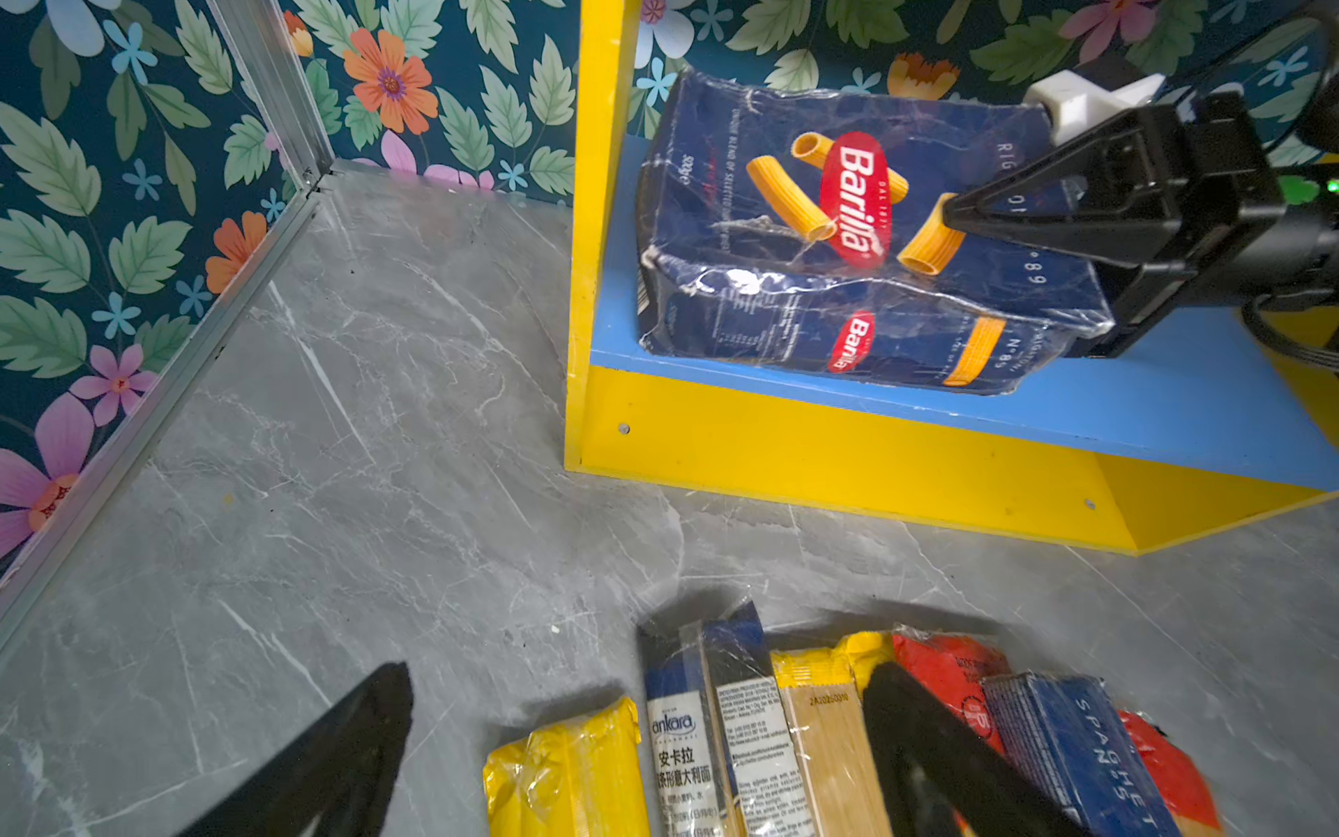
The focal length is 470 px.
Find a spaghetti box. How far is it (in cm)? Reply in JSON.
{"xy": [806, 268], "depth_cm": 20.6}
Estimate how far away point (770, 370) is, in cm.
24.9
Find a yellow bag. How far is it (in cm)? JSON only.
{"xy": [560, 780], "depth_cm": 25.2}
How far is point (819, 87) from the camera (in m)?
0.437
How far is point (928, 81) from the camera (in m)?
0.427
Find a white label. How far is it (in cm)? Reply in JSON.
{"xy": [769, 780], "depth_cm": 25.4}
